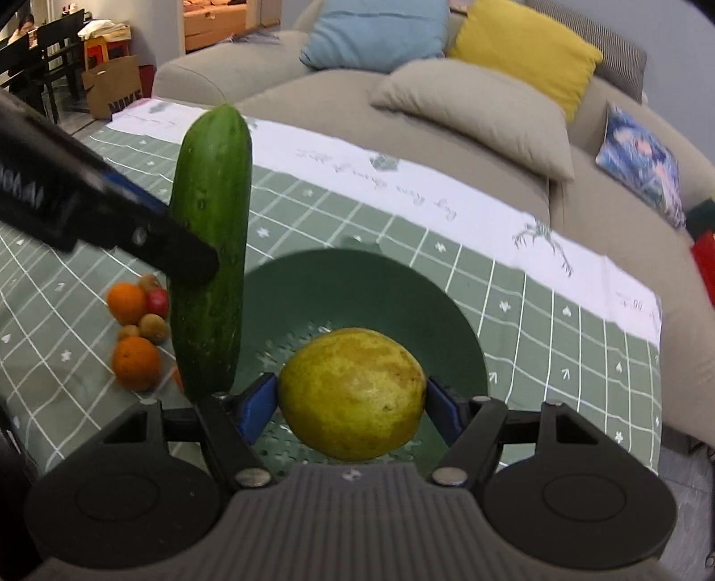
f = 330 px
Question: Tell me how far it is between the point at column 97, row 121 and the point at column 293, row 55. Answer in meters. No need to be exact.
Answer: 1.65 m

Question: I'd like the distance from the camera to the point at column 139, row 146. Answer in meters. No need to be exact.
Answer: 0.49 m

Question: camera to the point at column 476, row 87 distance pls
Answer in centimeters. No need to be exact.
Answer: 60 cm

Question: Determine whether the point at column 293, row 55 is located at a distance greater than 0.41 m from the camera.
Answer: yes

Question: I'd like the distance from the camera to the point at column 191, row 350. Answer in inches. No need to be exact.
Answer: 6 in

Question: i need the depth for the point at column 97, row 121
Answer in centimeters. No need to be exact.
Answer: 145 cm

